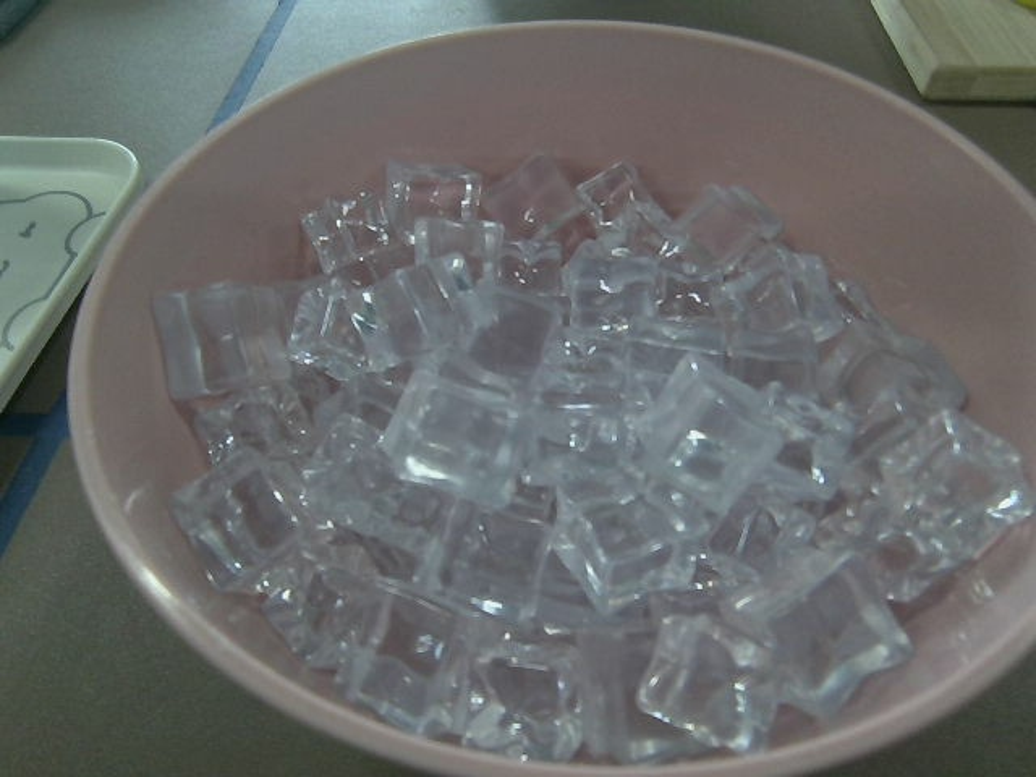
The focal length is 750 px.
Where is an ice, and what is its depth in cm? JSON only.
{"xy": [220, 331], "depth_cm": 18.0}
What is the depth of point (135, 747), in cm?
18.8
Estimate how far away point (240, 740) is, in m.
0.19
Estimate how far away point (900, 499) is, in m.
0.16
